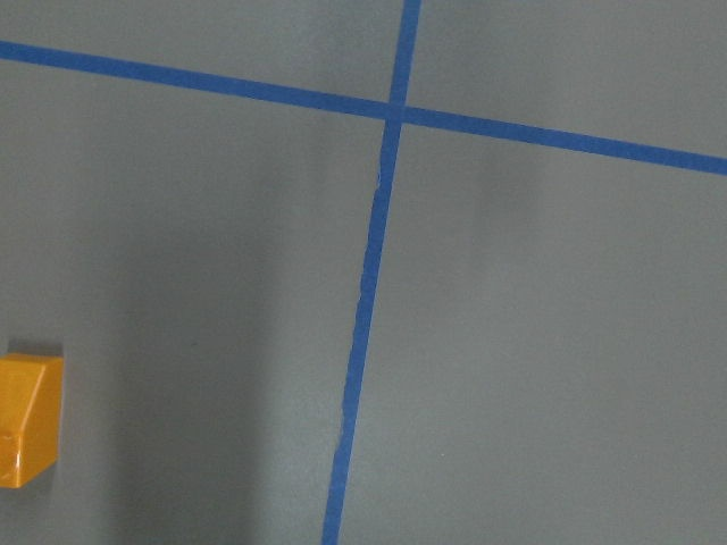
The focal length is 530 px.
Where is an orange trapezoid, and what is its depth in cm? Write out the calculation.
Location: (25, 419)
Endpoints: (32, 354), (32, 479)
Size in pixels = 479 - 354 = 125 px
True size ≈ 6.8 cm
Depth = focal length * true size / size in pixels = 530 * 6.8 / 125 = 28.8 cm
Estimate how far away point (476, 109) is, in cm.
31.5
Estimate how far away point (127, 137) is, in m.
0.30
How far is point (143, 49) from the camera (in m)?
0.30
